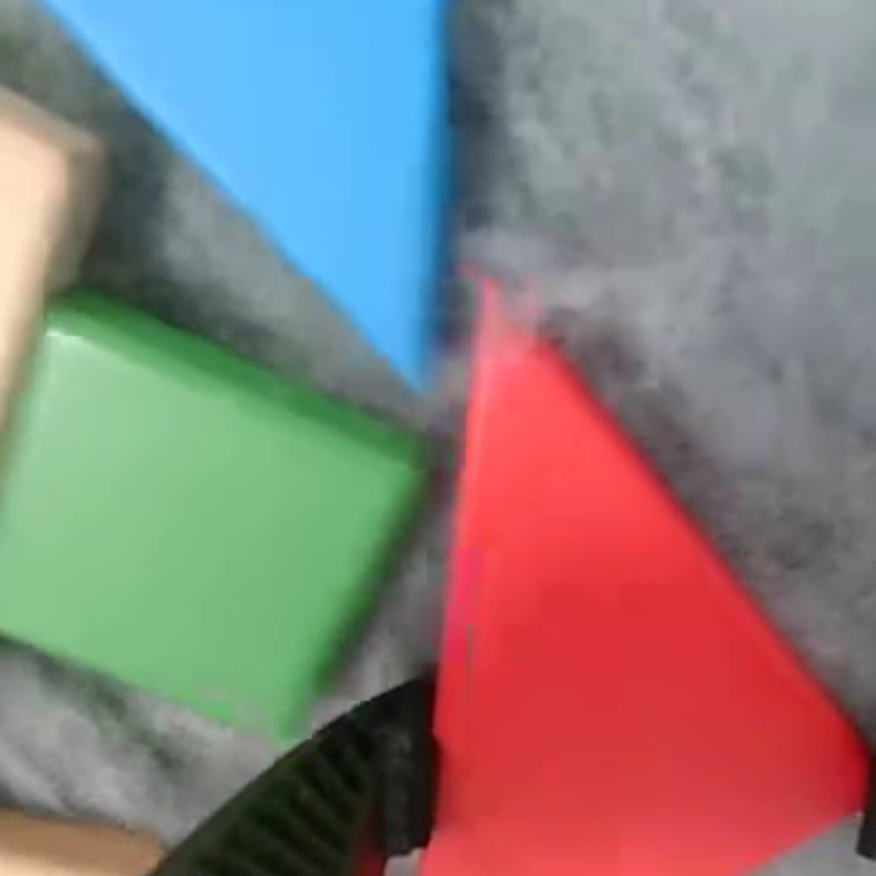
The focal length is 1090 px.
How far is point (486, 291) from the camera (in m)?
0.099
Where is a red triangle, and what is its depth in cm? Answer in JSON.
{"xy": [642, 745], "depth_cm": 11.5}
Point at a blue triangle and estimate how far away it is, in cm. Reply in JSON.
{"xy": [294, 80], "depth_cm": 8.4}
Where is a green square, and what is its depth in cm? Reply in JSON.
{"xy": [193, 522], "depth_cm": 10.1}
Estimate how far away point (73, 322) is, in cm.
9.4
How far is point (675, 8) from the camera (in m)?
0.089
